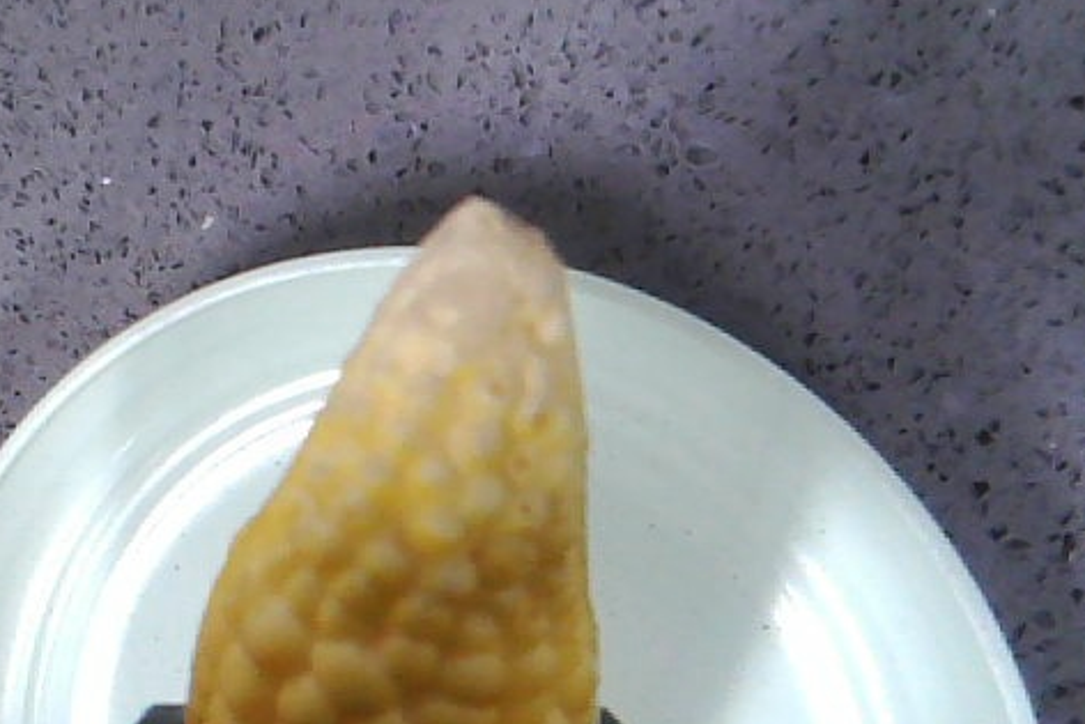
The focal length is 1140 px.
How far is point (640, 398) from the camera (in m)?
0.179
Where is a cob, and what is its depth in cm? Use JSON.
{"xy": [396, 690], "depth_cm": 9.3}
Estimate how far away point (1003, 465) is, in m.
0.181
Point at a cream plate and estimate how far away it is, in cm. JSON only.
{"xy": [805, 656], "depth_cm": 18.4}
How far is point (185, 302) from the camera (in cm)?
19.4
